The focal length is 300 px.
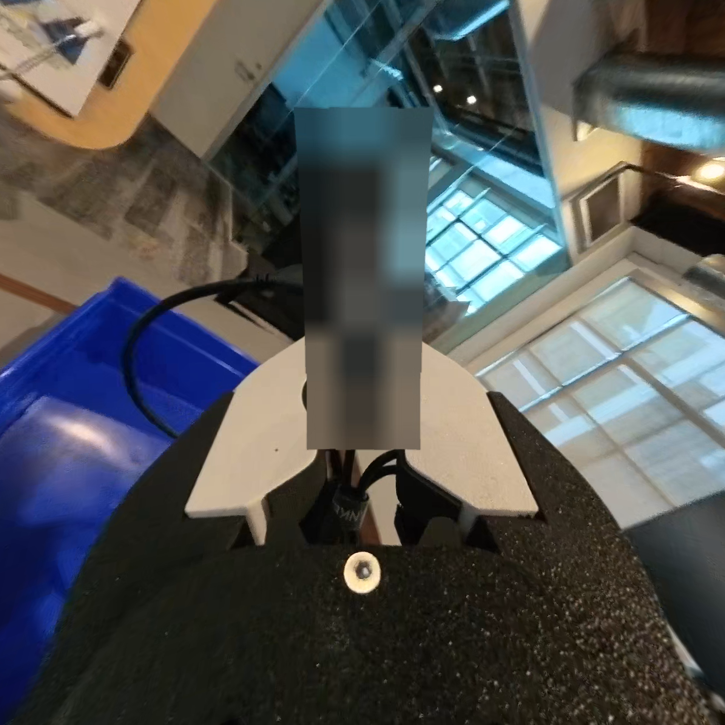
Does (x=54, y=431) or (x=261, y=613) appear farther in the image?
(x=54, y=431)

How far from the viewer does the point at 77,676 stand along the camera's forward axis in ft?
0.14

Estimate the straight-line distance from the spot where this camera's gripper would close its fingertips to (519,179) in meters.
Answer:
4.90

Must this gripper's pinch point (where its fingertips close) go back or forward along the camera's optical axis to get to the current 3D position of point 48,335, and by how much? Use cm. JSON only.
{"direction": "forward", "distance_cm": 6.2}

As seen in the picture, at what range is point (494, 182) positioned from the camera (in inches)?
192.12

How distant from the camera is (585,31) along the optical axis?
2.04 meters

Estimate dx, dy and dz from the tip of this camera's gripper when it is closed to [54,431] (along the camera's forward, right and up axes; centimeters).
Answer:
(11.5, -26.0, -6.8)

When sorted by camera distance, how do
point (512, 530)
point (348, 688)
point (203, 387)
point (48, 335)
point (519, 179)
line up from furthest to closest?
1. point (519, 179)
2. point (203, 387)
3. point (48, 335)
4. point (512, 530)
5. point (348, 688)

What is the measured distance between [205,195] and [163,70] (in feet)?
9.51

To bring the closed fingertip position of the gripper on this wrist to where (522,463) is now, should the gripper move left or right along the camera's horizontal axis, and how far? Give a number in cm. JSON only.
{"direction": "right", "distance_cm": 3.7}

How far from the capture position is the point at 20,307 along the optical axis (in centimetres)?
29.7

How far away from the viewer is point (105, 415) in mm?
294

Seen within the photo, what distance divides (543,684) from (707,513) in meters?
2.46

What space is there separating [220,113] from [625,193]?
402.7 centimetres

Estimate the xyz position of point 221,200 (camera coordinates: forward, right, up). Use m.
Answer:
(2.858, -1.325, 1.524)

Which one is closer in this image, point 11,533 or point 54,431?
point 11,533

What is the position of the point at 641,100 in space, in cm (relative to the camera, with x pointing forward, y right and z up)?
(197.6, 181.2, 170.1)

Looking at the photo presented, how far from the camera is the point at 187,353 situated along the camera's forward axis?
335mm

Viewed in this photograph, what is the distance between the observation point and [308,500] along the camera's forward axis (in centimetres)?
7.1

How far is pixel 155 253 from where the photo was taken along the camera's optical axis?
5.391ft

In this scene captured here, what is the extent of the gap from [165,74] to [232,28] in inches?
137.15

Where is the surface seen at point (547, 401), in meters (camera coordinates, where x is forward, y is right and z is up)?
(3.554, 2.164, -0.461)

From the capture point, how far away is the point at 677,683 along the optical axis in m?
0.04

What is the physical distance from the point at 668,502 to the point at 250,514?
3953mm

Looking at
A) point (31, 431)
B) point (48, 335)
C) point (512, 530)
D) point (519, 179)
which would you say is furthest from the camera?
point (519, 179)

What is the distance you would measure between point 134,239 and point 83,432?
1.74 metres

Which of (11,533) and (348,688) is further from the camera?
(11,533)
